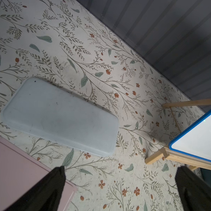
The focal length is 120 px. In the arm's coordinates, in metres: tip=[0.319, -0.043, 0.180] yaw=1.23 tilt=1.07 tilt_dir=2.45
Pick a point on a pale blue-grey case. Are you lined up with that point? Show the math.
Pale blue-grey case: pixel (63, 116)
Where the gripper would land if it went straight down: (71, 173)
Gap right in the picture: about -0.037 m
Gap up in the picture: about 0.088 m
Picture right, in the arm's axes = (cos(yaw), sin(yaw)) = (cos(1.23), sin(1.23)) = (0.334, 0.942)
Picture up, in the arm's axes = (-sin(yaw), cos(yaw)) = (-0.942, 0.334)
Move = gap right * picture right + gap up * picture up = -0.037 * (0.334, 0.942) + 0.088 * (-0.942, 0.334) = (-0.095, -0.005) m
Goal = tip + move = (0.319, -0.043) + (-0.095, -0.005) = (0.224, -0.048) m
Length of the move = sqrt((-0.095)^2 + (-0.005)^2) = 0.095 m
Lined up (within 0.02 m)? 0.095 >= 0.02, so no
